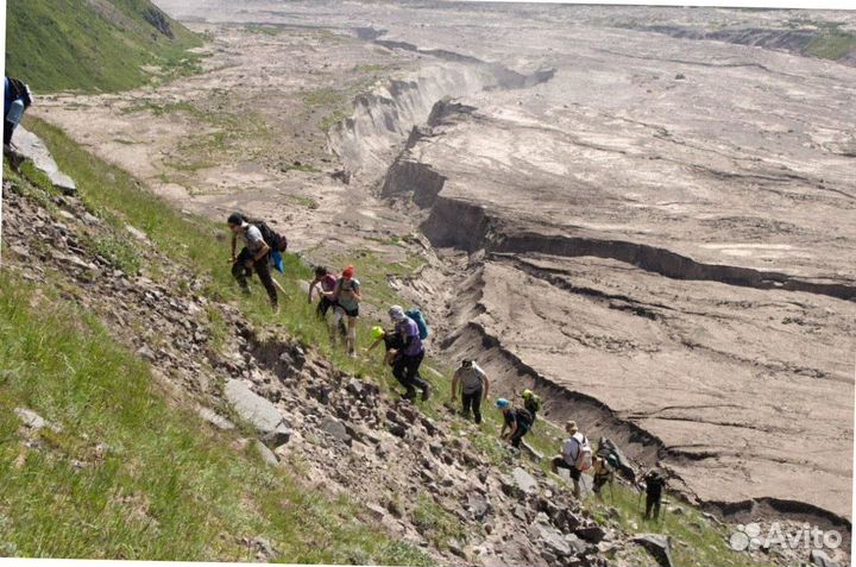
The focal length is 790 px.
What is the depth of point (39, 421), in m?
6.56
